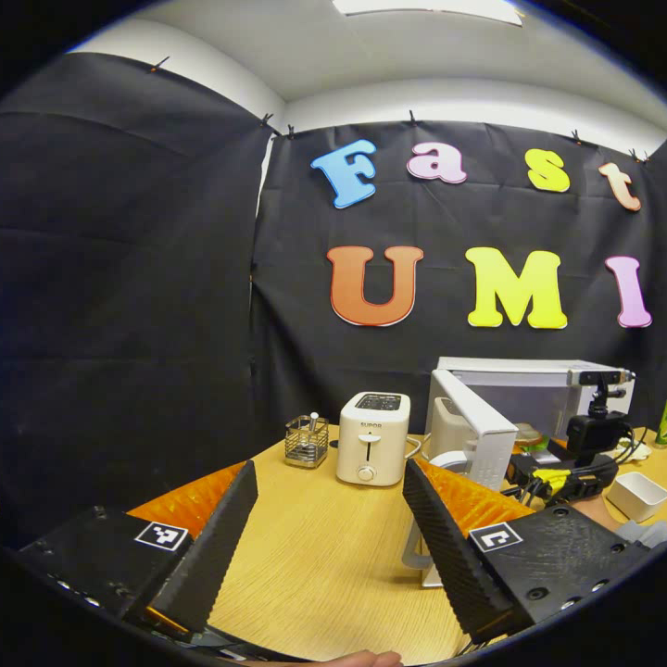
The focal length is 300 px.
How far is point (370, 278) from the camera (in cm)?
94.1
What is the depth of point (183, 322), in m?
0.802
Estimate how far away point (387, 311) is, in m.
0.922
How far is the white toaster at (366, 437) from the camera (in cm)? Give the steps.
Physical size: about 11.4 cm
Edges: (339, 435), (406, 441)
Size in pixels = sqrt((406 - 339)^2 + (441 - 435)^2) = 67 px
Depth = focal length * physical size / size in pixels = 300 * 11.4 / 67 = 51.0 cm
